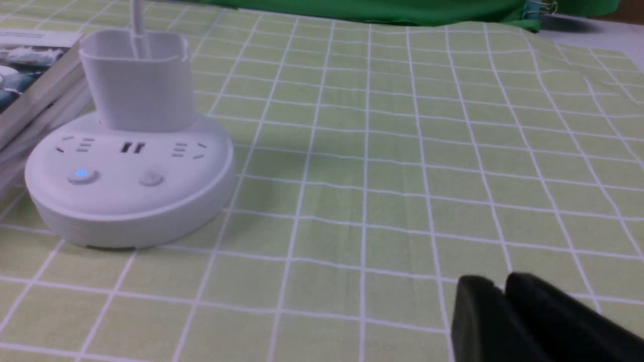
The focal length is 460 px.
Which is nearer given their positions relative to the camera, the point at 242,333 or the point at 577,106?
the point at 242,333

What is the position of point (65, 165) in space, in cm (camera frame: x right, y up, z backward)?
(-17.3, 1.6, -29.8)

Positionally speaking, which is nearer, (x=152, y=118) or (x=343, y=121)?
(x=152, y=118)

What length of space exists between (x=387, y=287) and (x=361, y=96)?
237 millimetres

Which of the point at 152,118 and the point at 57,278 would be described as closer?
the point at 57,278

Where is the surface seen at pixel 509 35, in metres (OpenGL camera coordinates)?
(0.222, 0.193, -0.573)

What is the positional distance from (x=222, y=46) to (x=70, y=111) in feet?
0.633

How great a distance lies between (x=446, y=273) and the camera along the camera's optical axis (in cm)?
29.8

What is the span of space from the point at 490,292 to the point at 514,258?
23.4 cm

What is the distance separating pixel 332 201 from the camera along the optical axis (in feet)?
1.121

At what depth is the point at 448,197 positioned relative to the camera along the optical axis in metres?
0.355

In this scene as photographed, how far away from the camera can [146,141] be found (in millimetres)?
325

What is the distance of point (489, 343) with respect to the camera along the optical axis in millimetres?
83

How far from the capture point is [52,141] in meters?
0.317

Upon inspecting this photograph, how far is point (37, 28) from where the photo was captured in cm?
53.3

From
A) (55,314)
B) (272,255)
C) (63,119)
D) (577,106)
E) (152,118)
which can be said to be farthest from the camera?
(577,106)

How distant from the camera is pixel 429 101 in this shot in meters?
0.467

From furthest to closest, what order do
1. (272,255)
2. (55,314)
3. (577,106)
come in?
(577,106) > (272,255) > (55,314)

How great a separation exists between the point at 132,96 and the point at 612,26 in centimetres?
67.0

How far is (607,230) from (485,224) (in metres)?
0.091

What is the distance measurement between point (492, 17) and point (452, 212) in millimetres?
367

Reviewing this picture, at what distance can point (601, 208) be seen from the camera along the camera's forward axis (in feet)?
1.170

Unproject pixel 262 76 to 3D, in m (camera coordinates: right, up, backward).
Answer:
(-0.073, 0.119, -0.480)
